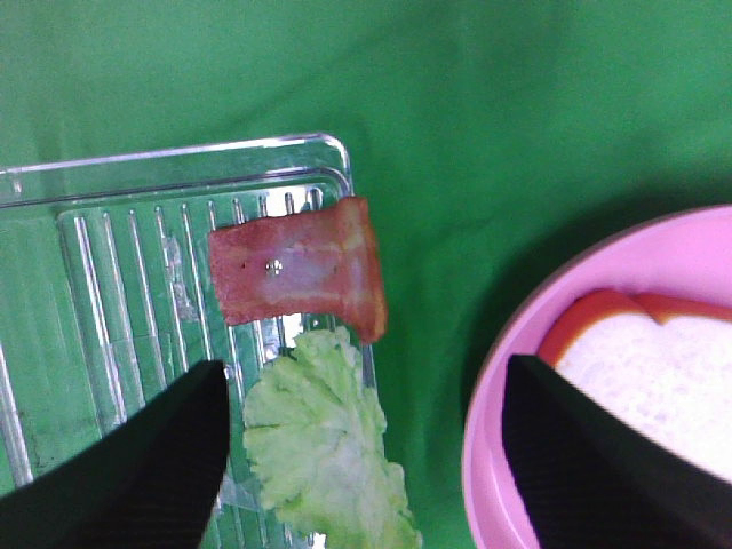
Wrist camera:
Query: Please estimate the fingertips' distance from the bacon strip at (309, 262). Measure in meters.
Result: 0.119 meters.
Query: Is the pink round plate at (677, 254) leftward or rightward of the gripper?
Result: Right.
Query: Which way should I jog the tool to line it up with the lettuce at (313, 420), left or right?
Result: Left.
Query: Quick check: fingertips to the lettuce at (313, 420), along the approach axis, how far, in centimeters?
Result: 9.5 centimeters.
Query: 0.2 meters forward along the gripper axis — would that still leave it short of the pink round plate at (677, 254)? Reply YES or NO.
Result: NO.
